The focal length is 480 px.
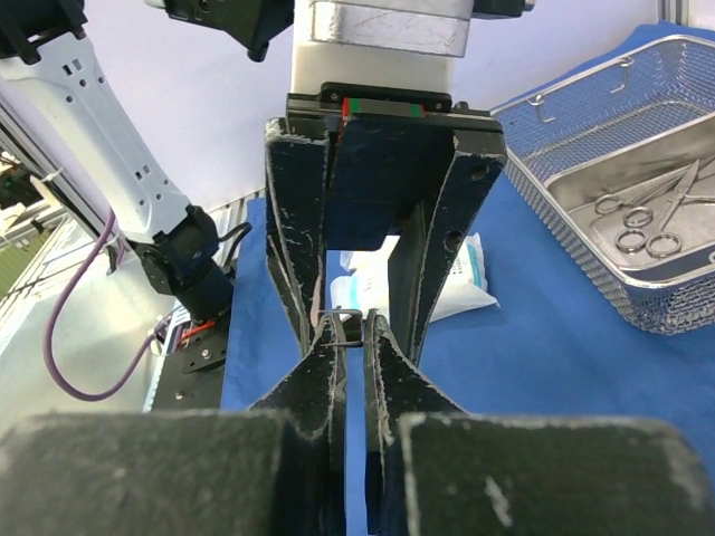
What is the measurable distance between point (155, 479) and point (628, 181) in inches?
21.38

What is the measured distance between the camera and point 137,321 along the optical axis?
68.2 cm

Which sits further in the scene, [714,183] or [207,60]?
[207,60]

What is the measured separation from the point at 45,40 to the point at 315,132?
345 millimetres

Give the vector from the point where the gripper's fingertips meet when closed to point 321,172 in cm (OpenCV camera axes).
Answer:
(-1.3, -5.1, 2.2)

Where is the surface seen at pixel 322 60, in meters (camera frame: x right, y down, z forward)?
(-0.012, -0.071, 0.165)

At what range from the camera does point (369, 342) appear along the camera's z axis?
0.116 metres

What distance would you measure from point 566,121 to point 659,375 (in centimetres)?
36.6

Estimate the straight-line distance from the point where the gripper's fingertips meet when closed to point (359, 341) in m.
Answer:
0.029

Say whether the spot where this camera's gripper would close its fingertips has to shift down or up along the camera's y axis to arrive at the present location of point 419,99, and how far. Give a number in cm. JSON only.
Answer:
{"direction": "up", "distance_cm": 7.9}

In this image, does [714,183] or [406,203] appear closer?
[406,203]

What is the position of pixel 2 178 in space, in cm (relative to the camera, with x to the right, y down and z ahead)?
(-88.5, -22.5, 120.7)

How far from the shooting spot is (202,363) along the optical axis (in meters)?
0.545

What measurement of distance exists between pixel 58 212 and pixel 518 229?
45.94 inches

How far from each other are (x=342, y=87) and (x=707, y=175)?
44.1 centimetres

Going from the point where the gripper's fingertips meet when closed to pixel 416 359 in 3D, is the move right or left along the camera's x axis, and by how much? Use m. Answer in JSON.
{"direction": "right", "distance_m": 0.026}

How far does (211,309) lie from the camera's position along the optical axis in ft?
1.926

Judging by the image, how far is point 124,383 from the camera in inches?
22.96

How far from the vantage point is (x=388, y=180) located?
0.199 metres

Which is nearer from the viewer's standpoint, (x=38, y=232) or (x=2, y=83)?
(x=2, y=83)

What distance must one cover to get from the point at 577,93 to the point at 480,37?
0.787 ft

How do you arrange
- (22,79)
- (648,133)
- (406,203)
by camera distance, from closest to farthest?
(406,203) < (22,79) < (648,133)

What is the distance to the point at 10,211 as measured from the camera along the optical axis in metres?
1.257

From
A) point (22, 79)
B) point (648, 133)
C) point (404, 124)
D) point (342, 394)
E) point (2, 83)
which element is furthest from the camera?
point (2, 83)

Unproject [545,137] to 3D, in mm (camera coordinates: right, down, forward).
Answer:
(234, -162, 596)

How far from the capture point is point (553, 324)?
400 millimetres

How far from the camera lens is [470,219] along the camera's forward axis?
193mm
